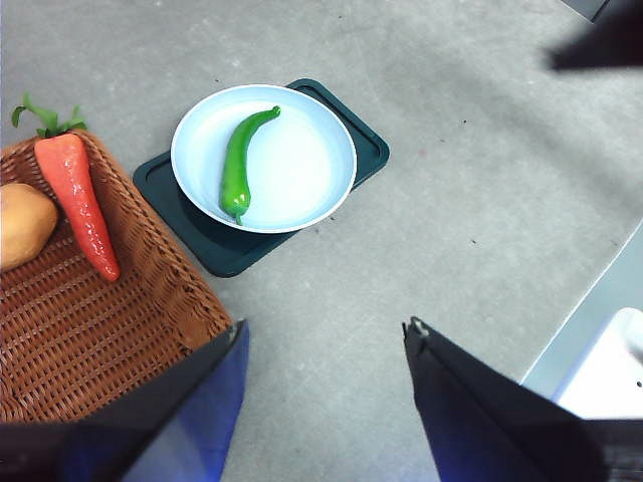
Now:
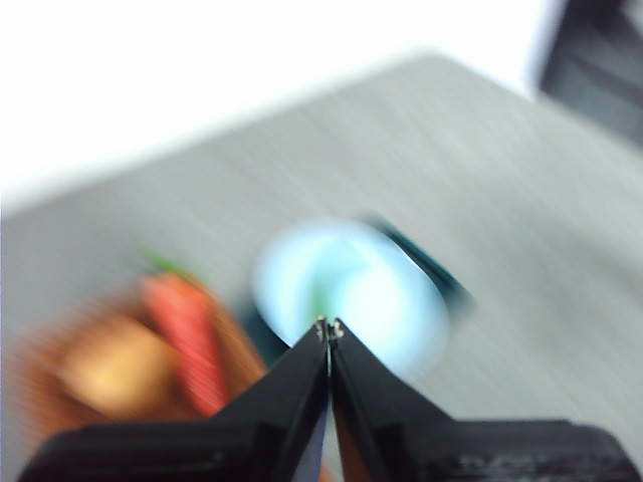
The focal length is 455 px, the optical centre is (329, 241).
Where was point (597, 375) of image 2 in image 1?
[517, 239]
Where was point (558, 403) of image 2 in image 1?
[477, 265]
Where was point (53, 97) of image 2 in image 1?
out of view
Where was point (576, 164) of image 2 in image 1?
[521, 27]
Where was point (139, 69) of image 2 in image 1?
out of view
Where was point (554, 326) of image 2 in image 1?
[481, 194]
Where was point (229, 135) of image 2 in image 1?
out of view
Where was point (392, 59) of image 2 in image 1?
out of view
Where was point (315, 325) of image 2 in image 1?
on the gripper
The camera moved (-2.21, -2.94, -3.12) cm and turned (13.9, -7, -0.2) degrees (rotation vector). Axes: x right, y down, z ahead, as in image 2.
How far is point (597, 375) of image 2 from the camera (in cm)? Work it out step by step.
Match in image 1: (517, 239)
Lens distortion: small
Corrected for the turn = (517, 239) rotated by (-13.9, 7, 0.2) degrees = (593, 356)
Parallax in y = 356 - 375 = -19 px
Pixels from centre = 356 - 241 = 115 px
Depth = (focal length * move down - pixels from centre * move ahead) / parallax = (455 * (-2.94) - 115 * (-3.12)) / (-19) = (-1337.7 - (-358.8)) / (-19) = -978.9 / (-19) = 51.5 cm
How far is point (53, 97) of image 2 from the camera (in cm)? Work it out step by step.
Match in image 1: out of view, so can't triangulate
Estimated depth: about 58.3 cm
